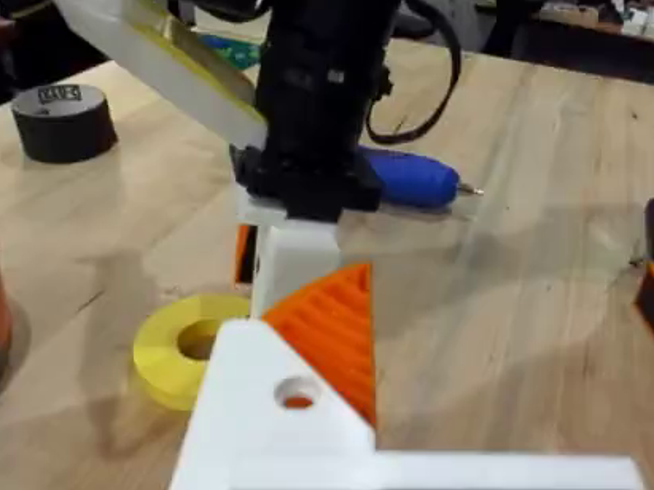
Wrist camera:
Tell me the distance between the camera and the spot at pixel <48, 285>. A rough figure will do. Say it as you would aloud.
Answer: forty-four centimetres
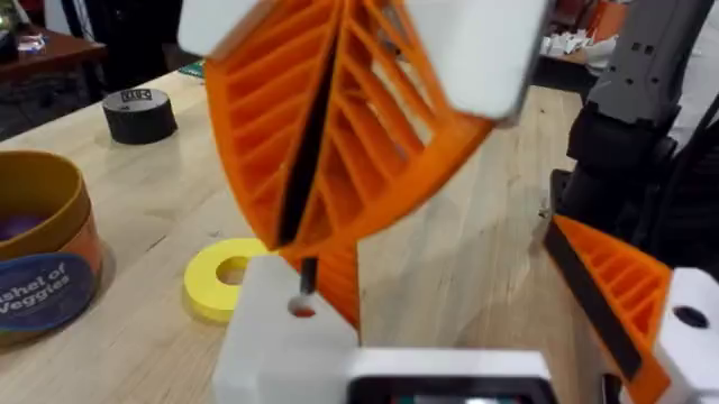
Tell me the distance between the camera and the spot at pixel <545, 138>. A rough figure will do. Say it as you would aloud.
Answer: sixty-seven centimetres
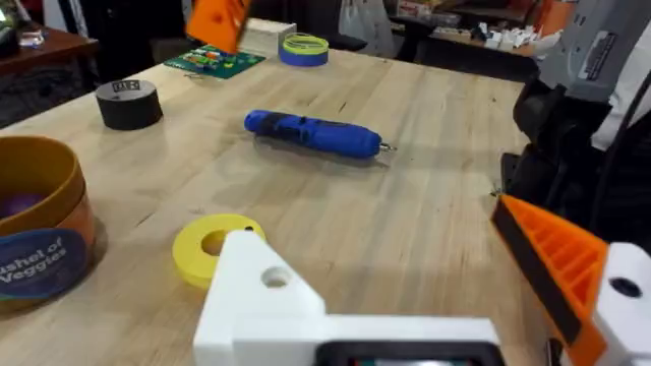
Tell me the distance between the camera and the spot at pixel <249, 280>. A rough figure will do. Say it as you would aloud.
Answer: thirteen centimetres
